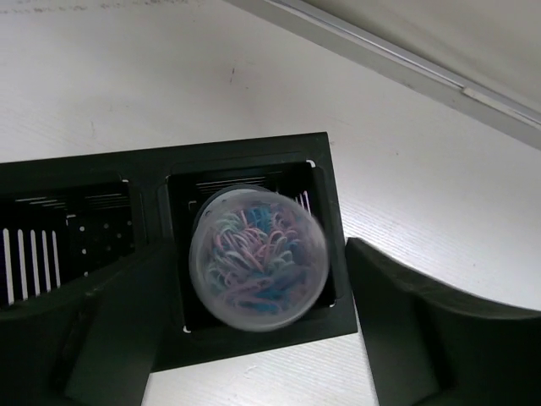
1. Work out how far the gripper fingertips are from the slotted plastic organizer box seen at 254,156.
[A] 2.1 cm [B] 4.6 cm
[B]
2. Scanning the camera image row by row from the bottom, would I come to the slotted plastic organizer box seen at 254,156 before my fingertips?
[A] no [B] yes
[A]
